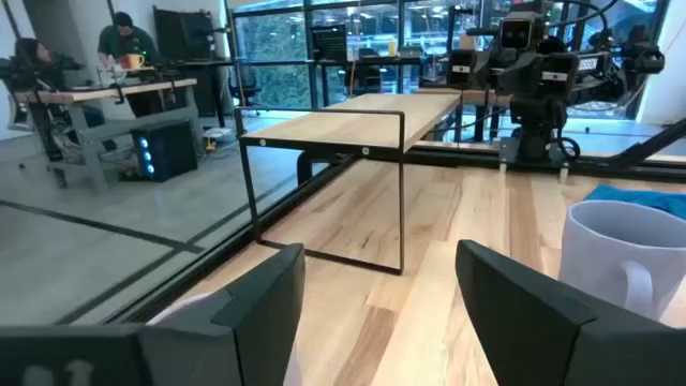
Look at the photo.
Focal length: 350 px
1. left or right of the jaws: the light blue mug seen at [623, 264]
Right
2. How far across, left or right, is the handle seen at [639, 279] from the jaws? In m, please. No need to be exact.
0.20 metres right
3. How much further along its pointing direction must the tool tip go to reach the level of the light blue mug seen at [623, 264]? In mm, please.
128 millimetres
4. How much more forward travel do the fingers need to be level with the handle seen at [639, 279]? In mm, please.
112 millimetres
